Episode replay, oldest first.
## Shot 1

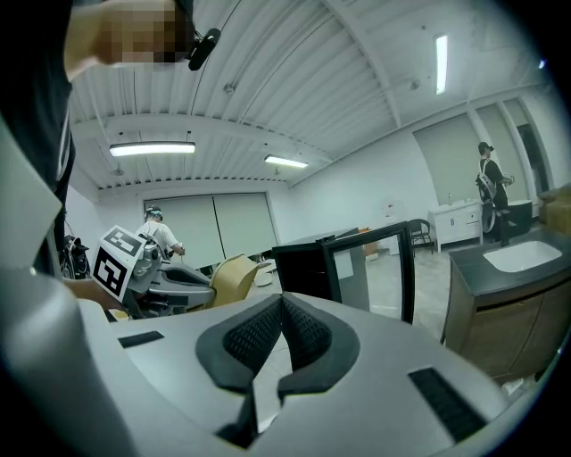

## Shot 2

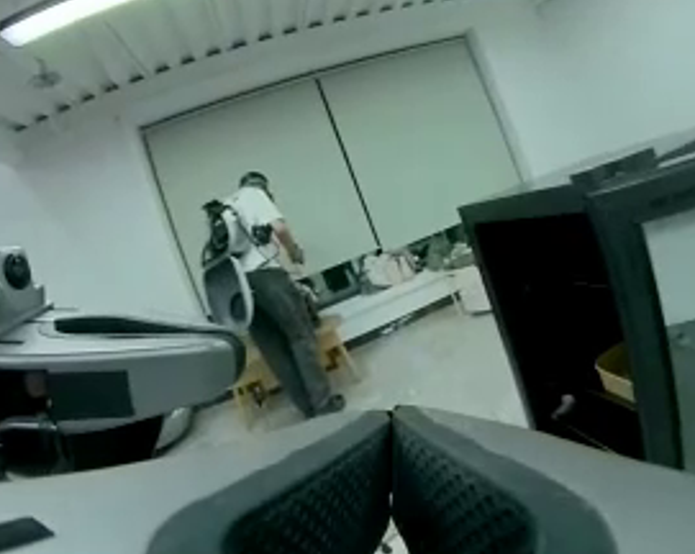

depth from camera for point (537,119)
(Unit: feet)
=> About 12.0 ft.
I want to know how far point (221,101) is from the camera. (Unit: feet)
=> About 11.6 ft.
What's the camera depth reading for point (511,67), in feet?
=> About 11.7 ft.
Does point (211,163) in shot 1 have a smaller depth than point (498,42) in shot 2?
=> Yes.
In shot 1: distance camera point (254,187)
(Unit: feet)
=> About 13.7 ft.
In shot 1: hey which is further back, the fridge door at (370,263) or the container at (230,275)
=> The fridge door.
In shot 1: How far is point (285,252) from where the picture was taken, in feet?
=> About 2.4 ft.
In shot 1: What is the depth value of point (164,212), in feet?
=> About 9.0 ft.
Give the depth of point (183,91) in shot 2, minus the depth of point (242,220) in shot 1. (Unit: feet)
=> -2.0 ft.
